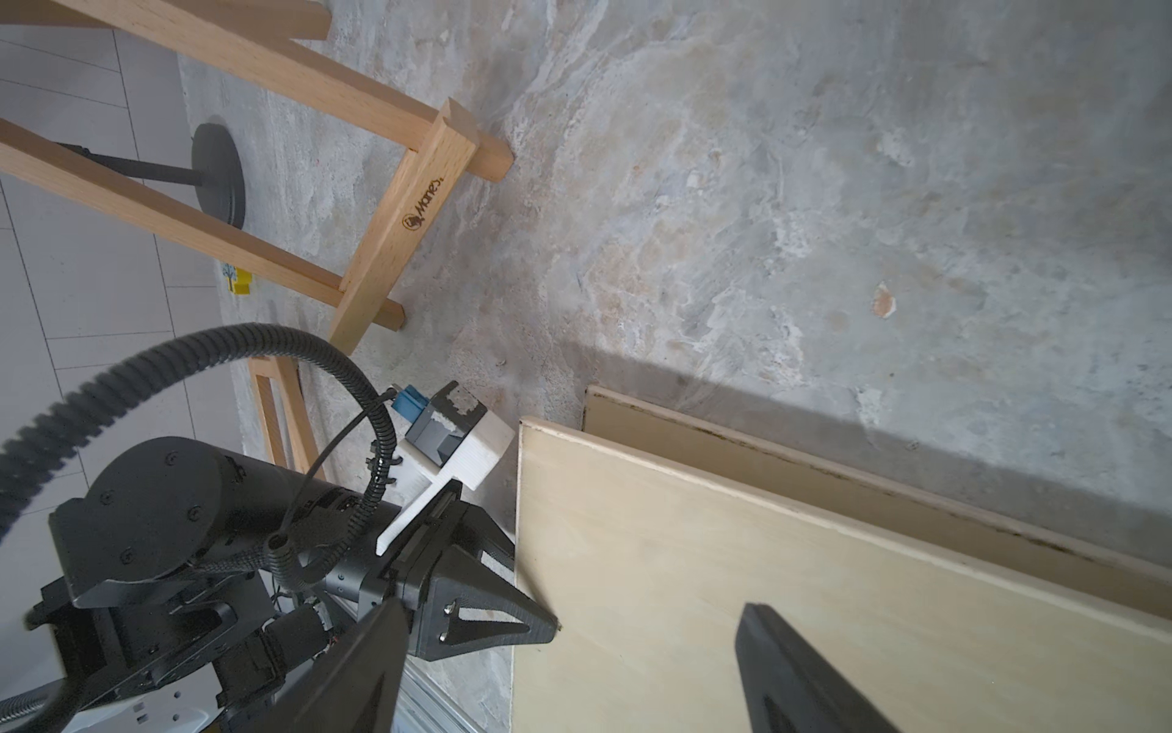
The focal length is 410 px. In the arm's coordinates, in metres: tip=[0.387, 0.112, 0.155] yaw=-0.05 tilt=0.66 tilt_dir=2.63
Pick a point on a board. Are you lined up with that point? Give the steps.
Board: at (649, 543)
Going straight down, the gripper lands at: (732, 447)
Gap right in the picture ≈ -0.031 m
Gap up in the picture ≈ -0.047 m
Picture right, in the arm's axes = (cos(yaw), sin(yaw)) = (cos(-0.05), sin(-0.05)) = (0.999, -0.050)
Picture up, in the arm's axes = (-sin(yaw), cos(yaw)) = (0.050, 0.999)
Move = gap right · picture right + gap up · picture up = -0.031 · (0.999, -0.050) + (-0.047) · (0.050, 0.999) = (-0.033, -0.045) m
Goal = tip + move = (0.387, 0.112) + (-0.033, -0.045) = (0.354, 0.067) m
Distance to move = √((-0.033)² + (-0.045)²) = 0.056 m
Lined up (within 0.02 m)? 0.056 ≥ 0.02, so no
